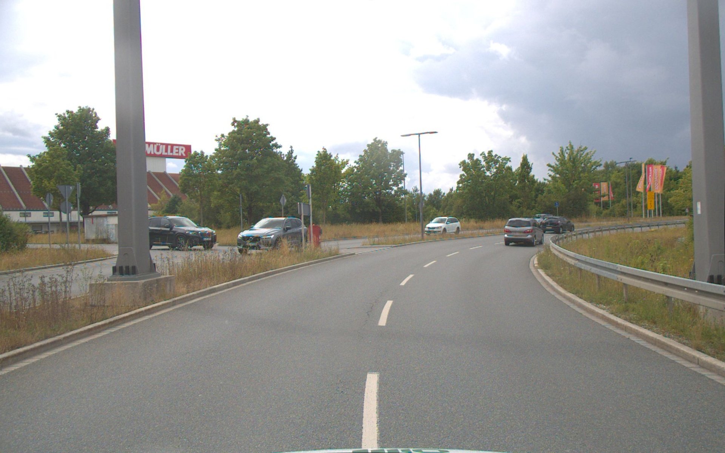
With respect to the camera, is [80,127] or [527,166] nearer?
[80,127]

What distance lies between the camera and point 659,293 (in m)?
9.59

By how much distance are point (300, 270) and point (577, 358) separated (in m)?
11.9

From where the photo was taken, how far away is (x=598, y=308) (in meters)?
10.9

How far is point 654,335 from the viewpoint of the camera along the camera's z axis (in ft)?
27.6

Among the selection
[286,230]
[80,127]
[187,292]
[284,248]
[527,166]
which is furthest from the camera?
[527,166]

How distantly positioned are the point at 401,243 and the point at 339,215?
37001mm

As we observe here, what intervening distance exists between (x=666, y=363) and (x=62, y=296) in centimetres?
781

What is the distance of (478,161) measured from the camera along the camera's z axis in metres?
77.3

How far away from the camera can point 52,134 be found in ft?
191

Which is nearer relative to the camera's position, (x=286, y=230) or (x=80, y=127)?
(x=286, y=230)

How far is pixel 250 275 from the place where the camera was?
1600 cm

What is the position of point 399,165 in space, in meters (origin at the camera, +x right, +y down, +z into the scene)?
(3.55, -6.31, 70.23)

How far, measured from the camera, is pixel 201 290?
12.6 m

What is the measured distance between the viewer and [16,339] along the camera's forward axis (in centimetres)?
685

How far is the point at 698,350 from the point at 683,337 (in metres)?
0.74

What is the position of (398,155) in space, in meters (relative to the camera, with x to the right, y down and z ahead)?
(3.51, -7.36, 69.87)

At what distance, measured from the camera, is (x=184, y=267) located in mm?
15284

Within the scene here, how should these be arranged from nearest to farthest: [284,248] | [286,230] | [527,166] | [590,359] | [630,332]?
[590,359] → [630,332] → [284,248] → [286,230] → [527,166]

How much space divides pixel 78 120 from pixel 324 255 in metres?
42.6

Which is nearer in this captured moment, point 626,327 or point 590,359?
point 590,359

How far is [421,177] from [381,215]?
98.3 ft

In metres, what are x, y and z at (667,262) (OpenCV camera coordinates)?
(8.70, 1.10, 17.78)
